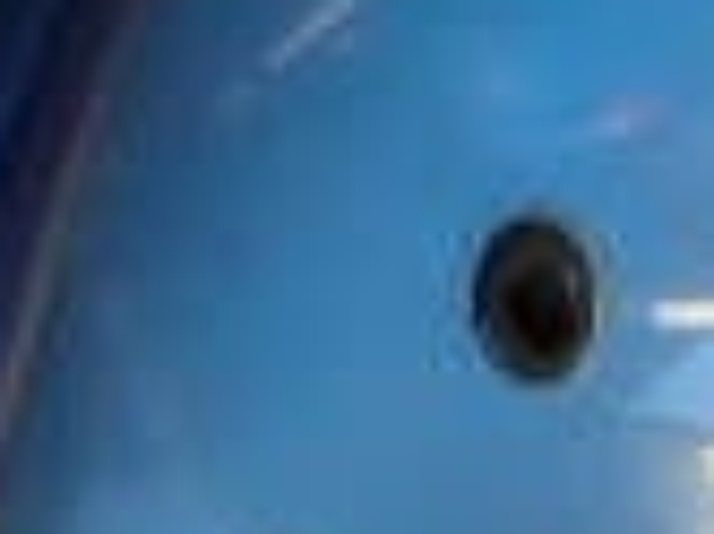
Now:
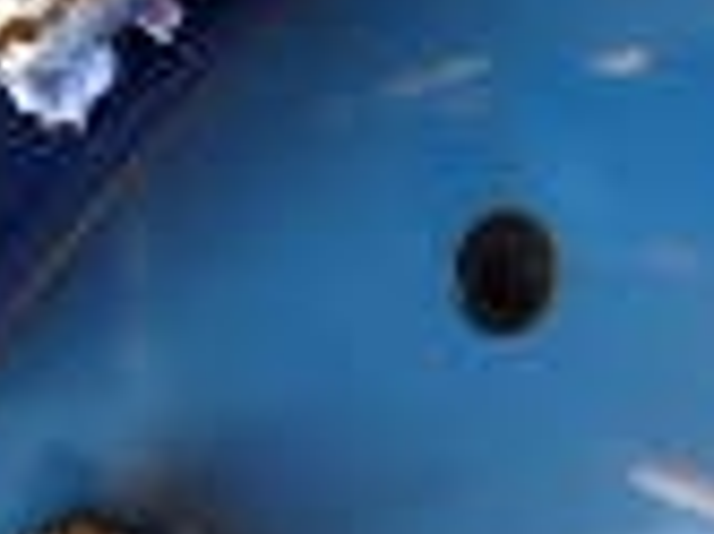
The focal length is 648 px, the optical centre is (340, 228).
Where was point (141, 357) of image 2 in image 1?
out of view
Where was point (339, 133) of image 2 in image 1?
[258, 236]
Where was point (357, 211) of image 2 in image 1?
[327, 328]
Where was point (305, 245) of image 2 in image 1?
[279, 410]
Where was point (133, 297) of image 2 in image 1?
out of view
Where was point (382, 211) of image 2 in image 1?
[360, 308]
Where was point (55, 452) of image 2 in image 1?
out of view
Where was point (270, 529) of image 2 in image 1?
out of view
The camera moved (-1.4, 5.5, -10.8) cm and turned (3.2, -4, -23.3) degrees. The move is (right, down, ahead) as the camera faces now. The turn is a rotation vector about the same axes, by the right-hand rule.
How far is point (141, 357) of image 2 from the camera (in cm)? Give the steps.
Match in image 1: out of view, so can't triangulate
Depth ≈ 29.0 cm
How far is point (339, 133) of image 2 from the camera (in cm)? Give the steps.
Match in image 1: (258, 236)
Lens distortion: small
Without the rotation = (258, 236) rotated by (-3.2, 4, 23.3) degrees = (299, 247)
Disparity in y = 247 − 133 = 114 px
Pixels from centre = 247 − 228 = 19 px
Depth = (focal length × move down − pixels from centre × move ahead) / disparity = (648 × 5.5 − 19 × (-10.8)) / 114 = (3564 − (-205.2)) / 114 = 3769.2 / 114 = 33.1 cm
